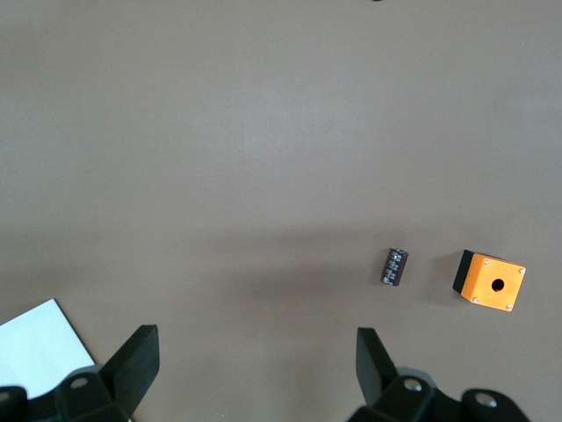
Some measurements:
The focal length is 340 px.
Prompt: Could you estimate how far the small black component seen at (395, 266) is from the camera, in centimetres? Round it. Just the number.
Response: 59

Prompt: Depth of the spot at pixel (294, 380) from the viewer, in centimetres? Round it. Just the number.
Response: 65

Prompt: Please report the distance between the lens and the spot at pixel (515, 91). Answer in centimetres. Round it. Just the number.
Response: 57

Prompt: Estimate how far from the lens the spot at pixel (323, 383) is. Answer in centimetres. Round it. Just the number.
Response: 65

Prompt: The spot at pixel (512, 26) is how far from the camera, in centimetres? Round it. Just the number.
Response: 56

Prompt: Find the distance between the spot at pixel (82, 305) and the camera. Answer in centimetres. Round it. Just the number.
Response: 63

